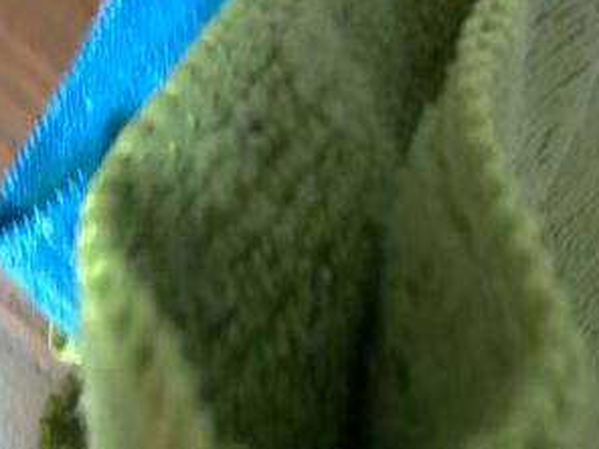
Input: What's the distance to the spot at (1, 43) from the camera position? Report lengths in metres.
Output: Depth: 0.196 metres.
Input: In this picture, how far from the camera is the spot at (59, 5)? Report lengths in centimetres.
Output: About 19.9 centimetres.
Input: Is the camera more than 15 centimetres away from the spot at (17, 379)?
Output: yep
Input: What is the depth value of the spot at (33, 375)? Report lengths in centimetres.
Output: I'd estimate 20.8 centimetres.
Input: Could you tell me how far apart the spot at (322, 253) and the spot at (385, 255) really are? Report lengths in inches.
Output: Around 0.3 inches.
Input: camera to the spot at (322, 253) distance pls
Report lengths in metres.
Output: Maybe 0.074 metres.
